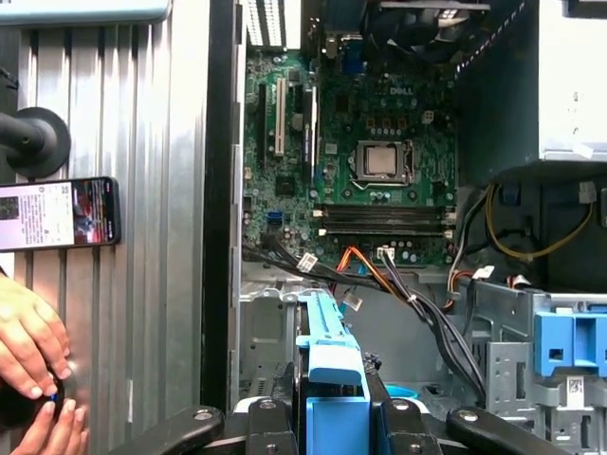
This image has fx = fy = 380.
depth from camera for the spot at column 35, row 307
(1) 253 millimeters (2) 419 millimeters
(2)

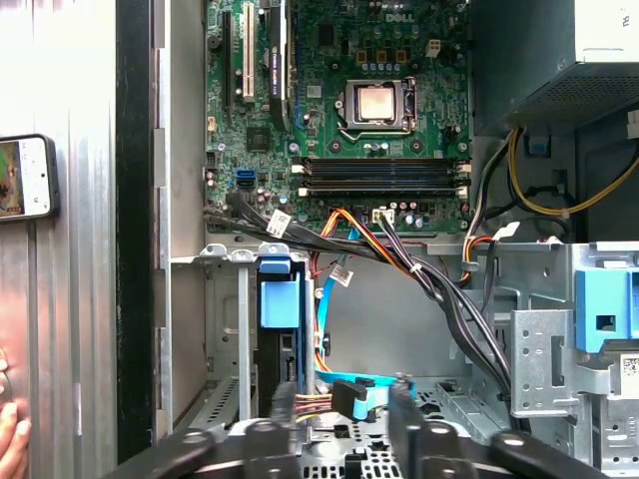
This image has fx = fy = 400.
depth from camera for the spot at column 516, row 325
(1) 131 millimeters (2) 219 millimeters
(2)

